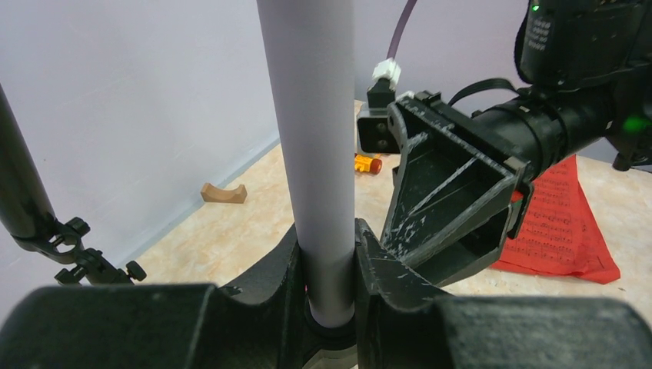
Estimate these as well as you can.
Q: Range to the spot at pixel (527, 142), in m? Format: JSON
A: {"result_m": 0.205}
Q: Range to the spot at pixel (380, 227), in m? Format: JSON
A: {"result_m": 0.532}
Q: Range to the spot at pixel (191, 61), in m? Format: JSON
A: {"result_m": 0.533}
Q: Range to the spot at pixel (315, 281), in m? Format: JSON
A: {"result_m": 0.110}
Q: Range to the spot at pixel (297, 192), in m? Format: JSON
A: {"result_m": 0.089}
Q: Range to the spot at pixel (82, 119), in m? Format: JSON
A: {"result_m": 0.431}
